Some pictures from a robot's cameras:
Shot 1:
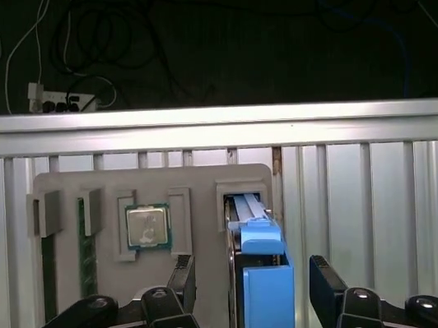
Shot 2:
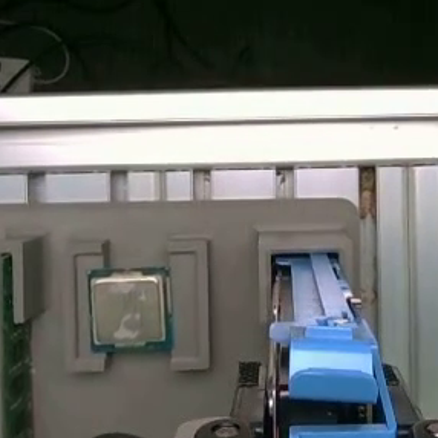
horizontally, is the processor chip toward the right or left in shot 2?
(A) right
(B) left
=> (B) left
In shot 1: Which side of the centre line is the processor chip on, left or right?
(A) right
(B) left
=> (B) left
